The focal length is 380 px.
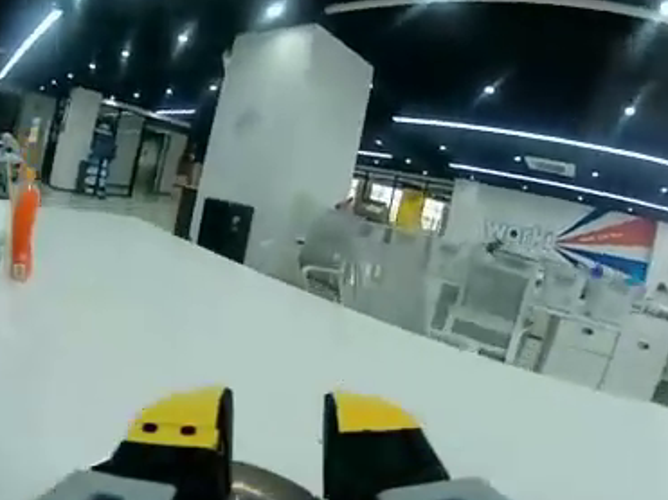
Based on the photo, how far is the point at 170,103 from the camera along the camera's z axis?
16.431 ft

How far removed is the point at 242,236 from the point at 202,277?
1.873 metres

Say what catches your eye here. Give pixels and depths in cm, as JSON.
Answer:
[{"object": "orange bottle", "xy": [22, 232], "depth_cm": 57.3}]

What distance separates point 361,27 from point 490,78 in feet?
5.045

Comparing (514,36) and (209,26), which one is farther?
(209,26)

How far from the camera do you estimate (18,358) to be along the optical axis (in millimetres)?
369

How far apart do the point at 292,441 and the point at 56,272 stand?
0.682m

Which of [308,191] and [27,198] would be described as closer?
[27,198]

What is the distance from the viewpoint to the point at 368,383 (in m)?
0.674

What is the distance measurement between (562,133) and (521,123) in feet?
2.195

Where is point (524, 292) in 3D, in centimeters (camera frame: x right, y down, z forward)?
(108.3, 25.9, 195.3)

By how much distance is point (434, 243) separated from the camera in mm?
2259

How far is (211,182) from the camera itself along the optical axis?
329.2cm

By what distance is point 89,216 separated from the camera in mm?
1500

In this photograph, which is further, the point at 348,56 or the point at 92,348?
the point at 348,56

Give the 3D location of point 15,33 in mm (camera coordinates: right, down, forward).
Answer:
(-4456, -3030, 3297)

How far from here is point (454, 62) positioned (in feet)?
11.453

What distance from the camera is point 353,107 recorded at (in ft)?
11.734
